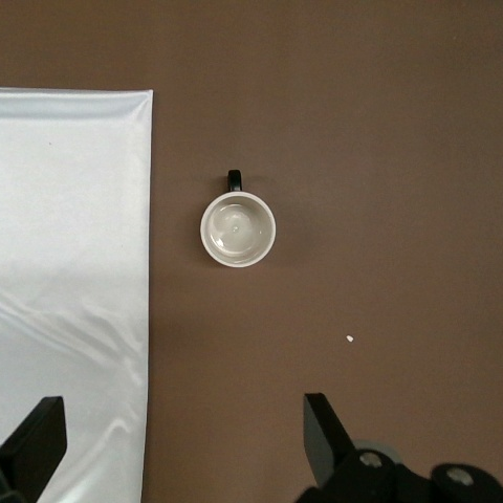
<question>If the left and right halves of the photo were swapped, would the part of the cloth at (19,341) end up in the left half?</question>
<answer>No</answer>
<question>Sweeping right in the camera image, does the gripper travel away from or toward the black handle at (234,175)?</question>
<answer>Toward</answer>
